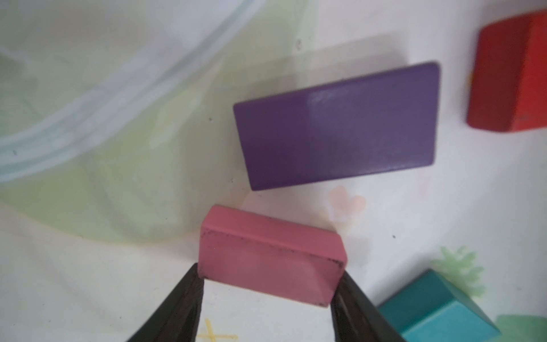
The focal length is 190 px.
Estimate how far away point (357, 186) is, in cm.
8.0
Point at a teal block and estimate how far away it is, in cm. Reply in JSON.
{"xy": [432, 312], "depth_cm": 8.2}
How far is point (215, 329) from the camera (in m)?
0.121
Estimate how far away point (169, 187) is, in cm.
9.0
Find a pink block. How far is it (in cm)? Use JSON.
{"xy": [261, 253], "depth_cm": 7.5}
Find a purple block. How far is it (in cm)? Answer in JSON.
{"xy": [357, 126], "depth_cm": 6.0}
